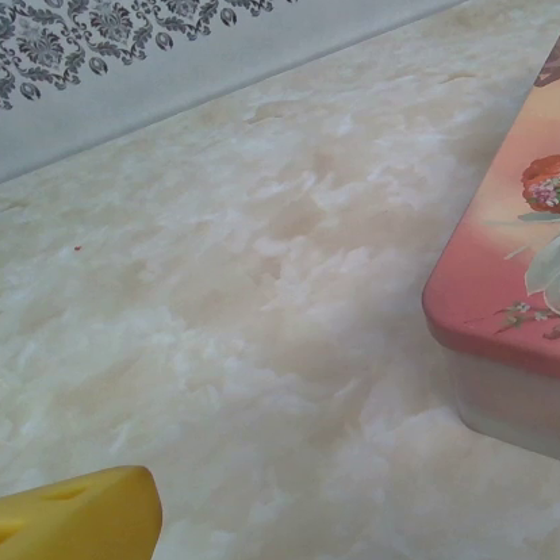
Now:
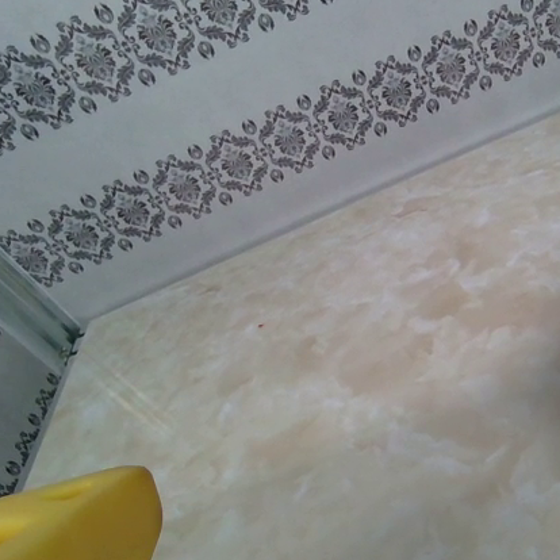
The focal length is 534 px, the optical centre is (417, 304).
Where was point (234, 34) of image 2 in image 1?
out of view
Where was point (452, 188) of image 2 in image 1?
[312, 92]
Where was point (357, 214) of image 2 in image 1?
[202, 118]
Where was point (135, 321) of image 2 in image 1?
out of view
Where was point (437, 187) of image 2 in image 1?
[296, 90]
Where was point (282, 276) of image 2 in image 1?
[107, 190]
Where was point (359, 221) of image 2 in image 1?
[203, 126]
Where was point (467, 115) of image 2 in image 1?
[333, 9]
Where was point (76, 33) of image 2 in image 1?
out of view
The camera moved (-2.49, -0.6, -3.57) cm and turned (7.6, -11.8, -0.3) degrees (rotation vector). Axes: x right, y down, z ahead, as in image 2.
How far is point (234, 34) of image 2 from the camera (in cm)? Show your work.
In image 1: out of view, so can't triangulate
Estimated depth ≈ 47.8 cm
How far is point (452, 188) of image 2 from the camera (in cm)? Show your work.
In image 1: (312, 92)
Lens distortion: small
Corrected for the turn = (312, 92) rotated by (-7.6, 11.8, 0.3) degrees = (426, 173)
Parallax in x = 426 − 452 = -26 px
Pixels from centre = 426 − 417 = 9 px
Depth = (focal length × move right − pixels from centre × move ahead) / parallax = (534 × (-2.49) − 9 × (-3.57)) / (-26) = (-1329.66 − (-32.13)) / (-26) = -1297.53 / (-26) = 49.9 cm
